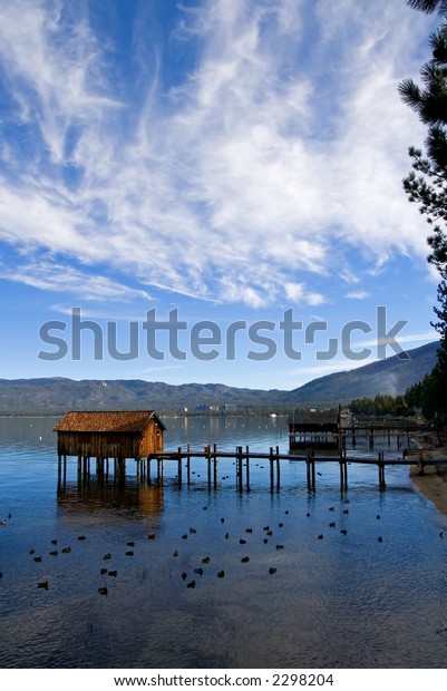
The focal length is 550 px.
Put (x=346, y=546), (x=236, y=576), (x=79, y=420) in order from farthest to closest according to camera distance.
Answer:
(x=79, y=420)
(x=346, y=546)
(x=236, y=576)

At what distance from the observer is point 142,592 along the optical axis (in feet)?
80.6

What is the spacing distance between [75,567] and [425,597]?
16.9 metres

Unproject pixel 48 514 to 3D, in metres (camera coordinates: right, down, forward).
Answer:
(-13.68, 13.20, 42.78)

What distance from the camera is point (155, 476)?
66250 millimetres

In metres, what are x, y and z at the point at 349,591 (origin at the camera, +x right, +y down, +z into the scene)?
(5.62, 10.96, 24.41)

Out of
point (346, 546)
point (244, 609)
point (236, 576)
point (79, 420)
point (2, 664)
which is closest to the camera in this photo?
point (2, 664)

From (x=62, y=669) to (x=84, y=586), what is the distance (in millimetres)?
7843

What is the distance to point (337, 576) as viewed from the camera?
26.4 metres

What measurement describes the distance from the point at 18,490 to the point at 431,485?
40778mm

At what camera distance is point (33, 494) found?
2100 inches

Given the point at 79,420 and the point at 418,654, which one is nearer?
the point at 418,654

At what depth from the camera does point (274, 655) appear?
1831 cm

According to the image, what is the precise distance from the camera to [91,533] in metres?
35.5

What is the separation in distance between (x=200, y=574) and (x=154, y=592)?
2.87m

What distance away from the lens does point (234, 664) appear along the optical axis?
17.8 meters

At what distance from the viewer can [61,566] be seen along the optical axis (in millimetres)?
28375

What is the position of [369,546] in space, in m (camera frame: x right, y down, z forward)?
(8.43, 11.62, 31.61)

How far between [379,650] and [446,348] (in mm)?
24170

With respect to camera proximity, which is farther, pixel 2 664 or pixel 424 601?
pixel 424 601

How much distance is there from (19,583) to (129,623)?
25.4ft

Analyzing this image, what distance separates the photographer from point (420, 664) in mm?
17859

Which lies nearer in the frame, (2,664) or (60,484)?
(2,664)
